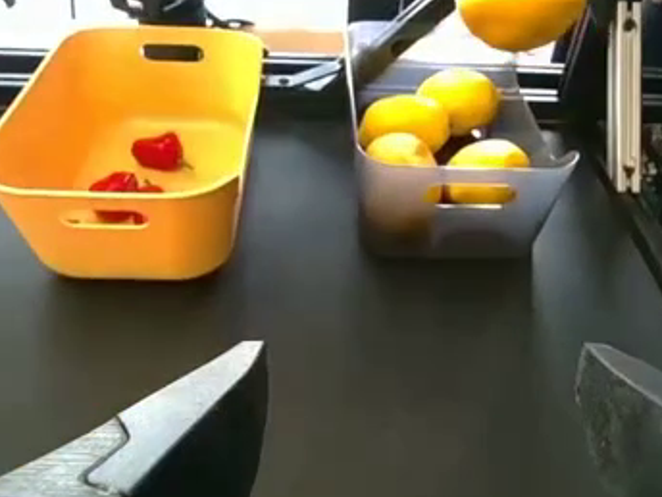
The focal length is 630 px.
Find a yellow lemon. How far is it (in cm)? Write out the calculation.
Pixel: (462, 89)
Endpoints: (442, 71), (484, 123)
Apparent size = sqrt((484 - 442)^2 + (123 - 71)^2) = 67 px
Real size: about 5.4 cm
Distance = focal length * real size / apparent size = 630 * 5.4 / 67 = 50.8 cm
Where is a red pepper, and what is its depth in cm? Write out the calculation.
Pixel: (158, 151)
Endpoints: (138, 160), (182, 148)
Apparent size = sqrt((182 - 138)^2 + (160 - 148)^2) = 46 px
Real size: about 3.4 cm
Distance = focal length * real size / apparent size = 630 * 3.4 / 46 = 46.6 cm
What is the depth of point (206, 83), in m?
0.481
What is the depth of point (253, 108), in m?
0.440
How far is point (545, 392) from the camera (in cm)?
34.9
